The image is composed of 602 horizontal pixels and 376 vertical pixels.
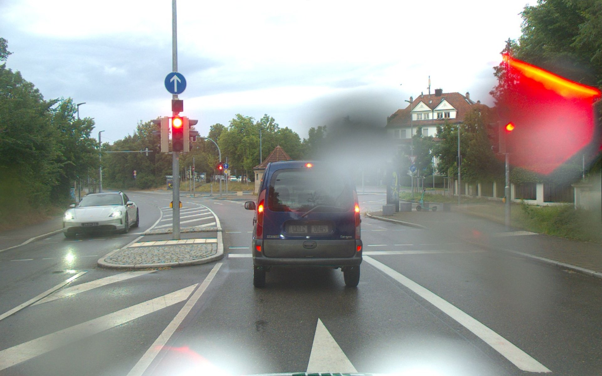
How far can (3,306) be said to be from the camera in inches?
268

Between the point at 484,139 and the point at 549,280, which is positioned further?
the point at 484,139

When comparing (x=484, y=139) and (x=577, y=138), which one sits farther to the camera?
(x=484, y=139)

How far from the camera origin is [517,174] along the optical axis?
38.5 m

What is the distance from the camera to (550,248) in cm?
1120

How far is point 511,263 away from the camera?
9714 millimetres

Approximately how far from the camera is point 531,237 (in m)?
13.4

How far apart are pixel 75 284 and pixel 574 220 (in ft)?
43.3

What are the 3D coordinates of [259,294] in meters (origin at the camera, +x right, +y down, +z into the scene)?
(-0.64, 1.45, 7.04)

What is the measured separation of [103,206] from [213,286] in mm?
11391

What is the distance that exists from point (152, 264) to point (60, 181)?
3370 cm

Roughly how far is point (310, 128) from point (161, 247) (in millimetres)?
68090

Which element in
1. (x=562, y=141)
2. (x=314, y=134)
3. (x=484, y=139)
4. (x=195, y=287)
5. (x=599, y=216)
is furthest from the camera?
(x=314, y=134)

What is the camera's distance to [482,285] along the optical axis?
25.2 feet

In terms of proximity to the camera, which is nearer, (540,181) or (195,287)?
(195,287)

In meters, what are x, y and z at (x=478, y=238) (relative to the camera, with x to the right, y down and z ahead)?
(4.68, 1.39, 13.68)

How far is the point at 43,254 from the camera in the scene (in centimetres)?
1222

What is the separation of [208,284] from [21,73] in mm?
59554

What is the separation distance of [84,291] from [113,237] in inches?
368

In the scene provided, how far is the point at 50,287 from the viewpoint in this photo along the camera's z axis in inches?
317

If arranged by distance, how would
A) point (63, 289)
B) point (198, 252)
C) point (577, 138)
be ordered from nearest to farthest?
point (63, 289) < point (198, 252) < point (577, 138)

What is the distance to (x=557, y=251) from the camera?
10.6 meters

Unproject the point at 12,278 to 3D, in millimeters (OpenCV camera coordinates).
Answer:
(-5261, 1597, 9061)
